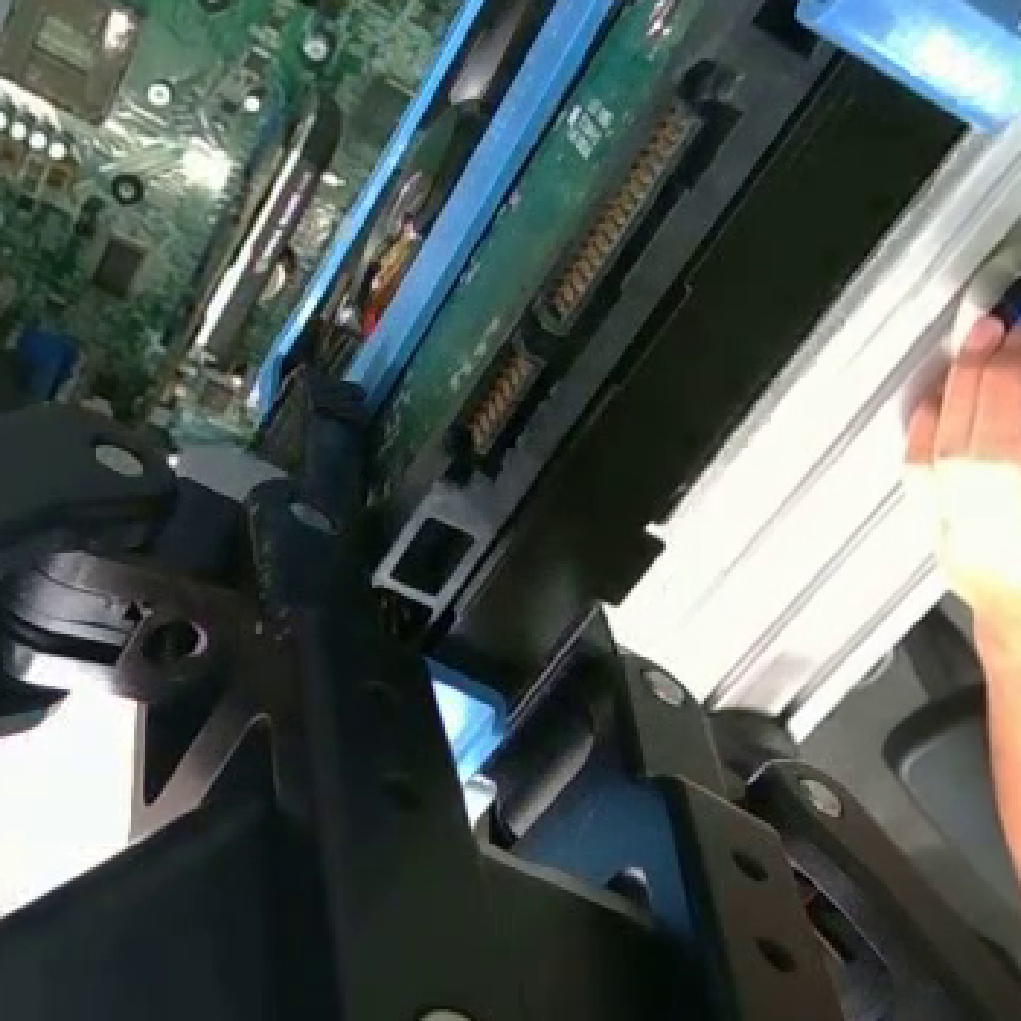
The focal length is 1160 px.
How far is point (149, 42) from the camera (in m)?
0.395
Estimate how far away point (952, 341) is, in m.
0.472
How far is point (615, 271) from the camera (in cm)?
11.1
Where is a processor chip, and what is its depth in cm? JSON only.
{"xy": [71, 39], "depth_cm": 39.4}
